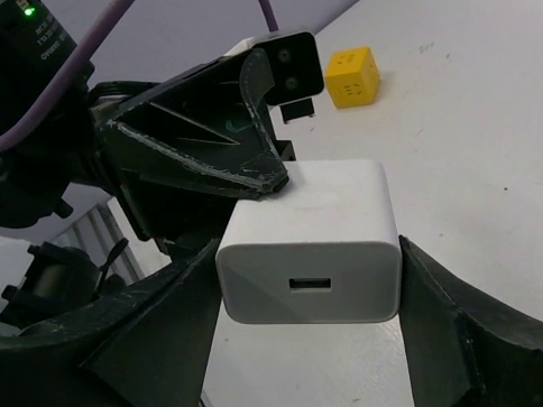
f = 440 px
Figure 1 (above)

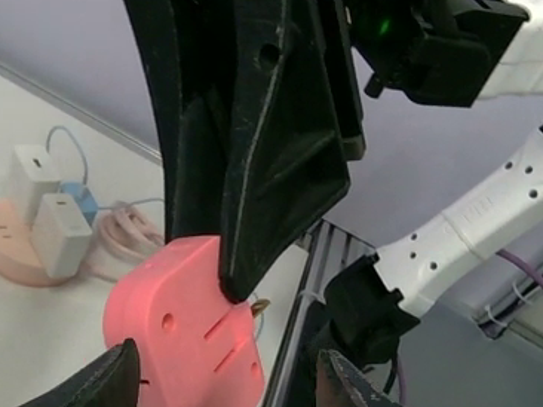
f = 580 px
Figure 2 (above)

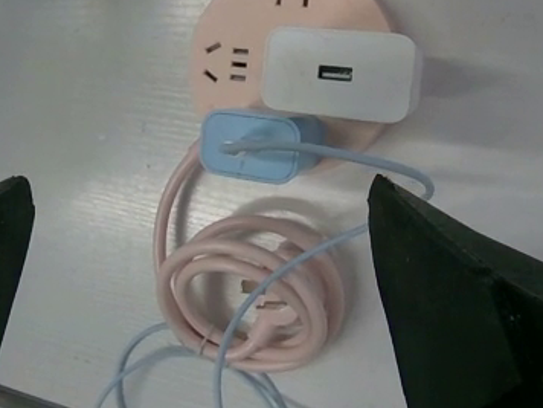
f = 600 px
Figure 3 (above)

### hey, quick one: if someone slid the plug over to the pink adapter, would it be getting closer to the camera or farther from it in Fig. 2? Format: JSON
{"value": "closer"}

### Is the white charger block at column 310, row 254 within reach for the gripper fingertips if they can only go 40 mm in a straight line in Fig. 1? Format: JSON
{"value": true}

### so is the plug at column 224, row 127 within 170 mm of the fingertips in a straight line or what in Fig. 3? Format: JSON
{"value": true}

